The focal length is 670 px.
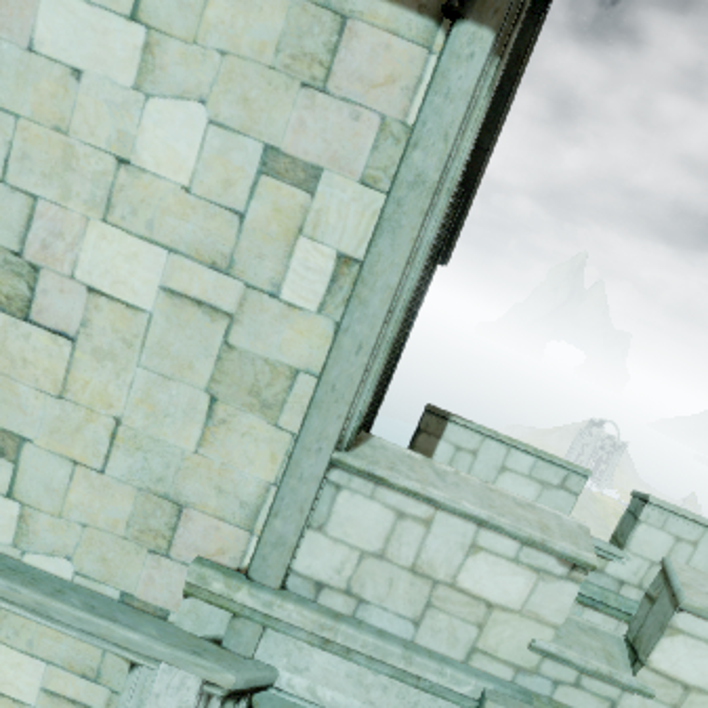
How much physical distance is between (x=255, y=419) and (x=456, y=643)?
240 cm

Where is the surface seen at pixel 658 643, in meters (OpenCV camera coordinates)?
(2.39, 2.27, 4.86)

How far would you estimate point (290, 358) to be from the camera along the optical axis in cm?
508

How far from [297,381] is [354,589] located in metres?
1.71

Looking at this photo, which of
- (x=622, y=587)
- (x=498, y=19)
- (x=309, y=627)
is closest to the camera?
(x=498, y=19)

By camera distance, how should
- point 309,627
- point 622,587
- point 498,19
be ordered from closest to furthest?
point 498,19 → point 309,627 → point 622,587

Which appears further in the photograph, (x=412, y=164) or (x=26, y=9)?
(x=26, y=9)

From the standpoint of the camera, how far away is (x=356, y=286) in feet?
16.1

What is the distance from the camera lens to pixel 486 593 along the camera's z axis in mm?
5004

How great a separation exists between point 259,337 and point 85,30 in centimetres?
233

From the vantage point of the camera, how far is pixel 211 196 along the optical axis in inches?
199

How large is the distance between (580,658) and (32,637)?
460 cm

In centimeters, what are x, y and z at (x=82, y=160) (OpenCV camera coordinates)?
(-191, -132, 517)

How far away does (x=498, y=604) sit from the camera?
197 inches

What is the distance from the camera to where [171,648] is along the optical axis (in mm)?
5056

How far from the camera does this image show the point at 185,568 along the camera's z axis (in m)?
5.32

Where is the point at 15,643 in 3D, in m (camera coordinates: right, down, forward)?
(-2.91, 2.51, 5.58)

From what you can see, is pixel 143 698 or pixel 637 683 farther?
pixel 143 698

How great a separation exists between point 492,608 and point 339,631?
1228 mm

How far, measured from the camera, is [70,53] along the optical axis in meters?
5.12

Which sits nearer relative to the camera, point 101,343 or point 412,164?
point 412,164

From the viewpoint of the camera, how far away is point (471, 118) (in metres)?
4.83

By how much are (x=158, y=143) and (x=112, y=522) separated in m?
2.87
